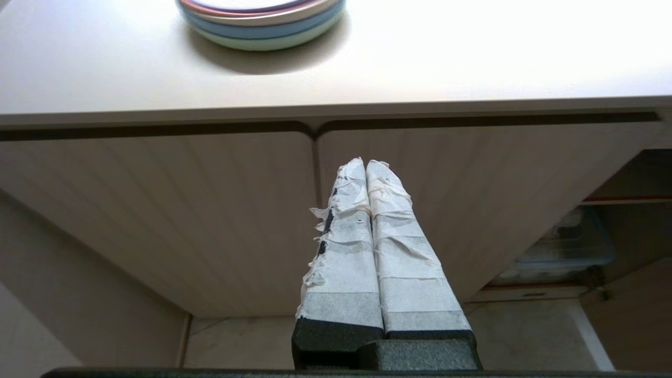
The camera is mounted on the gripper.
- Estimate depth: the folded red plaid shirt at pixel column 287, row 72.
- This image doesn't seem to have a folded red plaid shirt in it.
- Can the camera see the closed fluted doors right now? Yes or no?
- Yes.
